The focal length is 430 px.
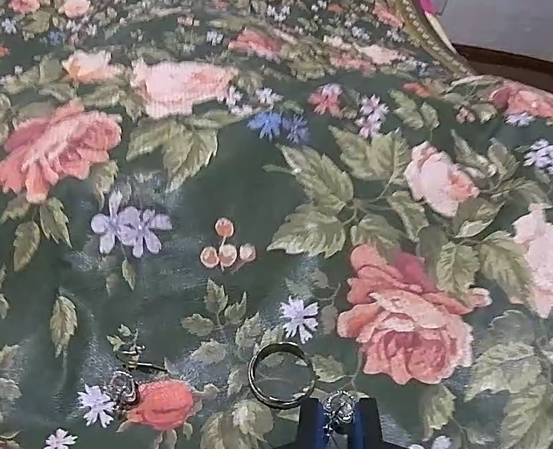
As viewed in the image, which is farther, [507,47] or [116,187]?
[507,47]

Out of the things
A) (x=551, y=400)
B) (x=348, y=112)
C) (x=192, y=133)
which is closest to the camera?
(x=551, y=400)

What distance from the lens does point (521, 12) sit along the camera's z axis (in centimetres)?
158.7

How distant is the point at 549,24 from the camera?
5.418 feet

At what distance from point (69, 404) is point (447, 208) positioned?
0.163 m

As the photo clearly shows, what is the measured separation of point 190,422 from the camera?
11.9 centimetres

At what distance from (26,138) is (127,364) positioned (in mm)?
110

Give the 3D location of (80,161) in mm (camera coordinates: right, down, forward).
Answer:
(-77, -27, 156)

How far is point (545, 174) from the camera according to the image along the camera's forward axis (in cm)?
16.7

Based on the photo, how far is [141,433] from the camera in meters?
0.114

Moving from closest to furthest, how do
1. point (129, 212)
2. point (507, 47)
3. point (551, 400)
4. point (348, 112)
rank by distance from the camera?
point (551, 400) → point (129, 212) → point (348, 112) → point (507, 47)

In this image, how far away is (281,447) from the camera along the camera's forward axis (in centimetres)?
8.9

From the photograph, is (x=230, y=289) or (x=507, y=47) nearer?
(x=230, y=289)

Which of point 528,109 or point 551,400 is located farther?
point 528,109

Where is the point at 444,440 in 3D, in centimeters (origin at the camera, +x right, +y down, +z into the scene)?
(5.3, 6.8, 11.7)

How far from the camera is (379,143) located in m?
0.185

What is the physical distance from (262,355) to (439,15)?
71.97 inches

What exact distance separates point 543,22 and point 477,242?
7.045 ft

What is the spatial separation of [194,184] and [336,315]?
0.069m

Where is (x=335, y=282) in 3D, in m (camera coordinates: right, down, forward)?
(0.021, 0.021, 0.152)

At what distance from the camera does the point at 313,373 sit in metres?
0.134

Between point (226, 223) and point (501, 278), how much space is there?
4.13 inches

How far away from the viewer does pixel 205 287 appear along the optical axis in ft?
0.468
